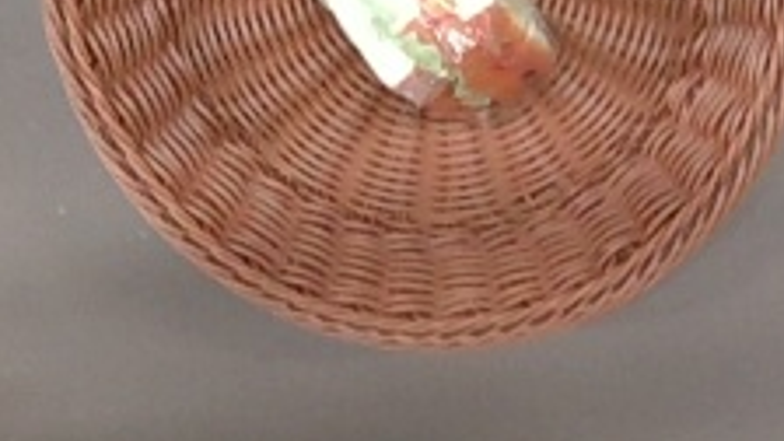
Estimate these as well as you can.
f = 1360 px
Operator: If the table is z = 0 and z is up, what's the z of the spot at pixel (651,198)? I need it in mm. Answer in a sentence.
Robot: Its height is 36 mm.
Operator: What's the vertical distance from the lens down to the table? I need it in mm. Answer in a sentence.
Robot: The camera is at 582 mm.
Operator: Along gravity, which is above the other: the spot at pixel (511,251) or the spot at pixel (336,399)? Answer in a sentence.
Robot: The spot at pixel (511,251) is higher.
